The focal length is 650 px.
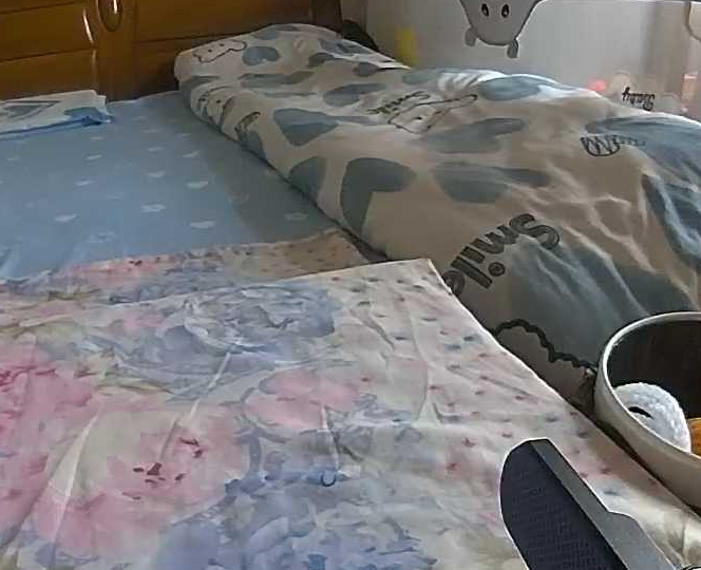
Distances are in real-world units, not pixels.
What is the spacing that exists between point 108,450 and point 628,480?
0.297 meters

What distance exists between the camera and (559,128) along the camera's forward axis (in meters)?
0.930

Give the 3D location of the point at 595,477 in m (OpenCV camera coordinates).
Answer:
(0.137, 0.103, 0.328)

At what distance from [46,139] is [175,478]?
1609 millimetres

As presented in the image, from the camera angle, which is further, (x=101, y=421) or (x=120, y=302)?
(x=120, y=302)

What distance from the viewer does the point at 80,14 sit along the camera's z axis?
2088 mm

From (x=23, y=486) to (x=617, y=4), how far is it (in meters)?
1.299

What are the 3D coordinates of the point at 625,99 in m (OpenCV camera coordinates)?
(0.572, -0.362, 1.208)

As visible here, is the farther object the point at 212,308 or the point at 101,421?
the point at 212,308

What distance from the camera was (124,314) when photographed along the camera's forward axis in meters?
0.517

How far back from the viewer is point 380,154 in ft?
3.108

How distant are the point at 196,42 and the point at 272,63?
1.475ft

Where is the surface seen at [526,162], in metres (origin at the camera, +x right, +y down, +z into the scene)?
(0.236, -0.158, 0.831)

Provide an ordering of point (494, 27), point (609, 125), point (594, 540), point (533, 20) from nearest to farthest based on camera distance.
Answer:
point (594, 540) < point (609, 125) < point (533, 20) < point (494, 27)

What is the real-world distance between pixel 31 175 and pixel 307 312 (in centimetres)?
107.0

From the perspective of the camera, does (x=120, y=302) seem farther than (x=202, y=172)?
No

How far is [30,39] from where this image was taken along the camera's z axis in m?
2.048

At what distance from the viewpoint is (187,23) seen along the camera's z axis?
2244 mm

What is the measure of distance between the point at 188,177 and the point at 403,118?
443 millimetres

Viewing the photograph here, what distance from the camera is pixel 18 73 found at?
6.791ft

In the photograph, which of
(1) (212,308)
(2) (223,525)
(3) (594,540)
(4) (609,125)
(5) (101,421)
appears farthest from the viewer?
(4) (609,125)

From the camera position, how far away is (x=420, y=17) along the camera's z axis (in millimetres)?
1942

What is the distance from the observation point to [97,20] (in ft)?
6.952
